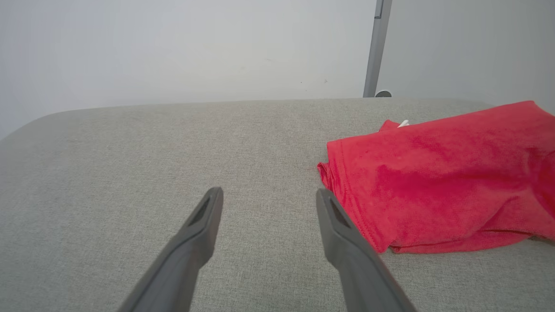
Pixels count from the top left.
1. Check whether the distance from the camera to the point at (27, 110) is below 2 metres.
Yes.
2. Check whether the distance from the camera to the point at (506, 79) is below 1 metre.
Yes.
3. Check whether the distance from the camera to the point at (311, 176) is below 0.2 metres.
No.
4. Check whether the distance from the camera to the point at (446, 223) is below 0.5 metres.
Yes.
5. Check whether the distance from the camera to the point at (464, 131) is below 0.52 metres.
Yes.
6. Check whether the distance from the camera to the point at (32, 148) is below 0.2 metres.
No.
